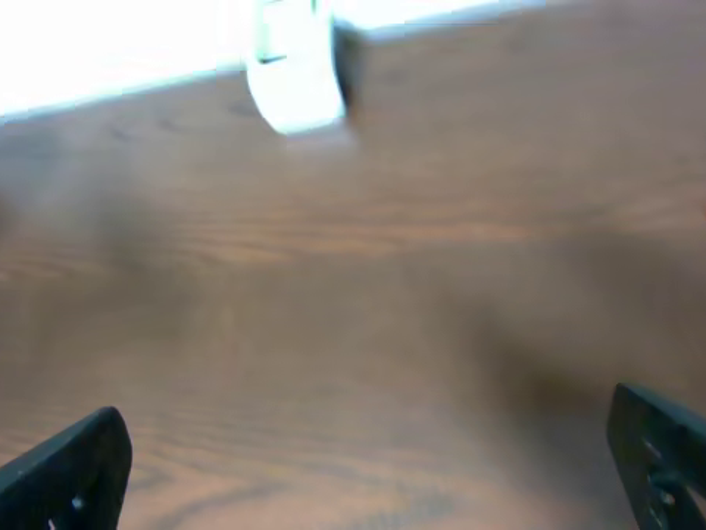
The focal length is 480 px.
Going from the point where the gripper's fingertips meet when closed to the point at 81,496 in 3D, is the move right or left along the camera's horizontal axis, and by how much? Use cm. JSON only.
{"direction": "left", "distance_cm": 4.7}

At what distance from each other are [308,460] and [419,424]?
0.249 feet

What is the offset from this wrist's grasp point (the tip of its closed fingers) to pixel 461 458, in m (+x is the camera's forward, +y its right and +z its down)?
(0.186, 0.064, 0.079)

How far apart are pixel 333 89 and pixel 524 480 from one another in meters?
0.392

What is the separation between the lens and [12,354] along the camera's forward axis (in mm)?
451

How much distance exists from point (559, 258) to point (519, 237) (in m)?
0.033

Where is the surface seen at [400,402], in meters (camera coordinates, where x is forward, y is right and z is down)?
(0.311, 0.031, 0.089)

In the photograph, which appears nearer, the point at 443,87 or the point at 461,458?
the point at 461,458

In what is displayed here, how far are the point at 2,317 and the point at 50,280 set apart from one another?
0.059m

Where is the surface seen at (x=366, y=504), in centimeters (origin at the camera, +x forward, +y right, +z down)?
(28.2, 0.8, 14.1)

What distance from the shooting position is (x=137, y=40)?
2.148 feet

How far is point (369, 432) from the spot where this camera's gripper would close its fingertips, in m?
0.223

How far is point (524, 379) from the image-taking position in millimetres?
295

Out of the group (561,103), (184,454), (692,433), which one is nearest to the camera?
(692,433)

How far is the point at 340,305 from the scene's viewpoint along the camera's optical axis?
369 mm

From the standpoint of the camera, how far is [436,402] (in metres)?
0.304

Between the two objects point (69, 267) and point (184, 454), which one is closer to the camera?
point (184, 454)

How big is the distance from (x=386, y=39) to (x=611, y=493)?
51.7 cm

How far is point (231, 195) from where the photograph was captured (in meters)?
0.488

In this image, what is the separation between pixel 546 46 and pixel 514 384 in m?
0.357

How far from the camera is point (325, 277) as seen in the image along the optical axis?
389 mm

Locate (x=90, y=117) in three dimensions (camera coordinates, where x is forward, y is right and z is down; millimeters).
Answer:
(695, -385, -217)

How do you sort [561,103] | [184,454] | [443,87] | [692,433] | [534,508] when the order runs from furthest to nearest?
[443,87] > [561,103] > [184,454] > [534,508] > [692,433]

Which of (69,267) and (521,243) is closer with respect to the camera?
(521,243)

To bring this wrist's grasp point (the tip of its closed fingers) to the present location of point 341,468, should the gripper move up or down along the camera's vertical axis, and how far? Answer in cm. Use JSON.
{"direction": "down", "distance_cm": 9.3}

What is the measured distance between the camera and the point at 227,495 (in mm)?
310

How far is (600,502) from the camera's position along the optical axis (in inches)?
9.75
